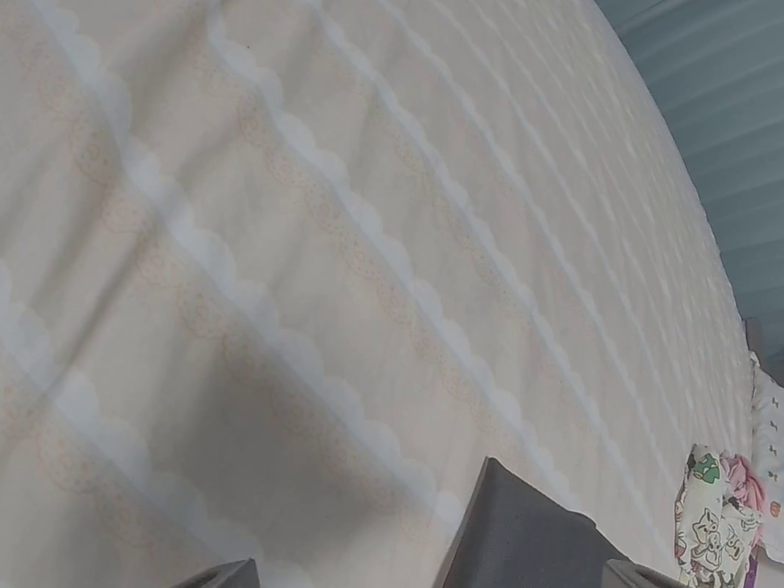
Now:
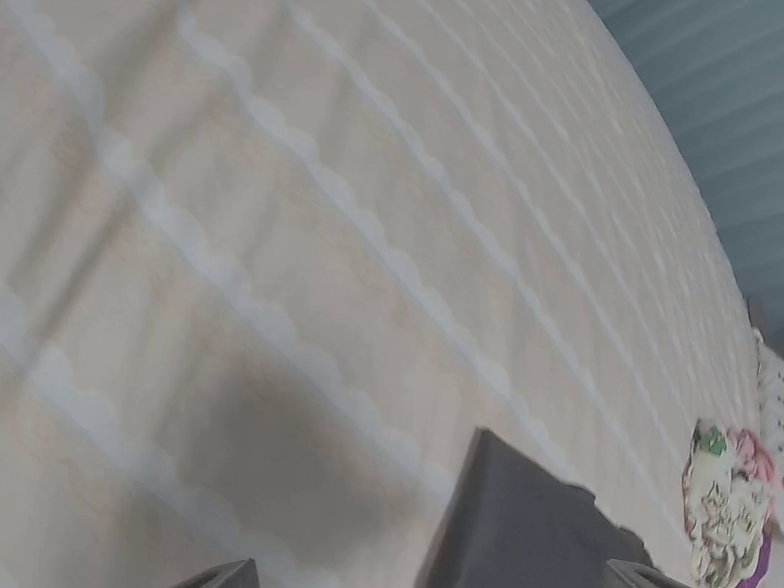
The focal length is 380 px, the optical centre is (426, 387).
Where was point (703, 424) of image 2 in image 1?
[698, 451]
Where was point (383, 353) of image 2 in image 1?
[404, 386]
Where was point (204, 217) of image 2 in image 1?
[234, 242]
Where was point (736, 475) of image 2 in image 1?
[727, 501]
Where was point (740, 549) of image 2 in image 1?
[727, 575]
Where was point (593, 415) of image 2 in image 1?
[596, 443]
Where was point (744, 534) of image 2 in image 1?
[732, 560]
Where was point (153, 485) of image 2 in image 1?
[178, 516]
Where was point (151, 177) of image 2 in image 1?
[179, 197]
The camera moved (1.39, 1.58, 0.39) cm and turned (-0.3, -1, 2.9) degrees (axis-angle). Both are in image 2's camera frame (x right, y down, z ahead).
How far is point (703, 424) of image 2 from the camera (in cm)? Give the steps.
Match in image 1: (698, 451)
Lens distortion: too large to triangulate
Depth by eye ≈ 49.8 cm
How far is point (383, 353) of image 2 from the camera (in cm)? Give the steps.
Match in image 1: (404, 386)
Lens distortion: small
Without the rotation = (404, 386) rotated by (0.3, 1, -2.9) degrees = (411, 385)
Shift in y = 385 - 353 = 32 px
Pixels from centre = 385 - 387 = -2 px
Depth = (focal length × move down - pixels from centre × move ahead) / shift = (380 × 1.58 - (-2) × 0.39) / 32 = (600.4 - (-0.78)) / 32 = 601.18 / 32 = 18.8 cm
